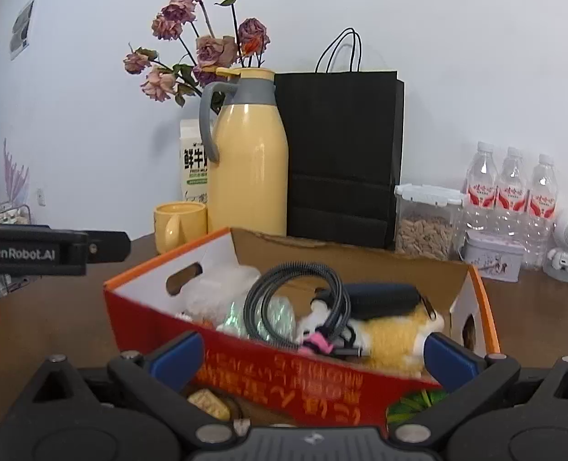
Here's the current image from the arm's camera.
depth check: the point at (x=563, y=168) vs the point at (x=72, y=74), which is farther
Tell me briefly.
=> The farther one is the point at (x=72, y=74).
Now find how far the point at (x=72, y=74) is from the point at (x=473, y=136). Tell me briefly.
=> The distance is about 144 cm.
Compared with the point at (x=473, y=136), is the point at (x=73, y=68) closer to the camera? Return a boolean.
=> False
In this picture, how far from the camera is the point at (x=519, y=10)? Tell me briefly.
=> Approximately 45 cm.
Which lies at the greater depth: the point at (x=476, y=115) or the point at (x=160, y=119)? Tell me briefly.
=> I think the point at (x=160, y=119).
